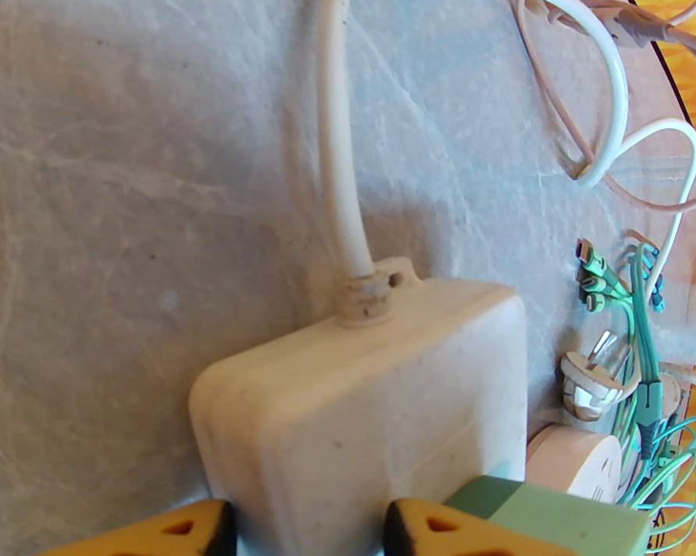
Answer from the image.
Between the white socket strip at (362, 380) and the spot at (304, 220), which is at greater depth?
The spot at (304, 220).
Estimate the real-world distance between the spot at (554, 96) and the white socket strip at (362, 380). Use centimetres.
16.5 centimetres.
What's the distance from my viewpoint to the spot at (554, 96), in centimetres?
19.5 centimetres.
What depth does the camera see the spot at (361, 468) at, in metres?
0.090 metres.
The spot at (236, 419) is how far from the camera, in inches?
3.2 inches.
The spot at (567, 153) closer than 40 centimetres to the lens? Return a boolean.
True
